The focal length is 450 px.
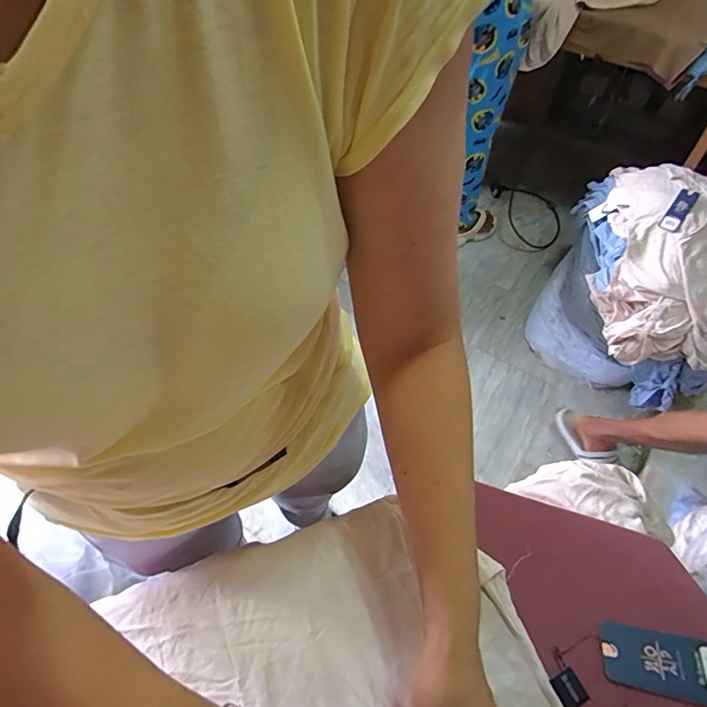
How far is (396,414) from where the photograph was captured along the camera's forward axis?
0.351 meters

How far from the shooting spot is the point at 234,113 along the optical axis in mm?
184

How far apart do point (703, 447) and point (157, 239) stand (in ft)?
4.001

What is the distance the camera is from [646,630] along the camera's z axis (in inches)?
16.58

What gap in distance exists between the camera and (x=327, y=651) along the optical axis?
0.429 meters

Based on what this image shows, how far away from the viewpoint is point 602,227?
126.7 centimetres

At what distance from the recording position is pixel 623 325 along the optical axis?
113.3cm

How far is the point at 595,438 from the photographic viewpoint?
1.259 metres

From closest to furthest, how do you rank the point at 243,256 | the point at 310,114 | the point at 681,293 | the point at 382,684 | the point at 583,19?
the point at 310,114 → the point at 243,256 → the point at 382,684 → the point at 681,293 → the point at 583,19

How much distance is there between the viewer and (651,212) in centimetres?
111.2

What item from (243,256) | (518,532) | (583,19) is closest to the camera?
(243,256)

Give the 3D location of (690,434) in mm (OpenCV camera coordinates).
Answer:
(771, 182, 1011)

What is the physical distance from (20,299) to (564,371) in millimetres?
1553

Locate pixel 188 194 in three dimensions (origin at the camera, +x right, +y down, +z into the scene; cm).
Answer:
(-7.0, -6.9, 19.5)

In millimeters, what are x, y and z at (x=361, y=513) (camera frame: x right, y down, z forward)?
(10, 171, 496)

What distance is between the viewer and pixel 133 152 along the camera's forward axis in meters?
0.177

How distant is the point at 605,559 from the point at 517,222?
172.9 cm

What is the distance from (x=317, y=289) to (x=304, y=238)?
0.114ft

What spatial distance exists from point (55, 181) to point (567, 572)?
517 millimetres

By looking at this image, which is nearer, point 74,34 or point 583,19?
point 74,34

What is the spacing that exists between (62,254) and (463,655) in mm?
345

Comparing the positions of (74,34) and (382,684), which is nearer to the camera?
(74,34)

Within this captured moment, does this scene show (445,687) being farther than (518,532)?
No
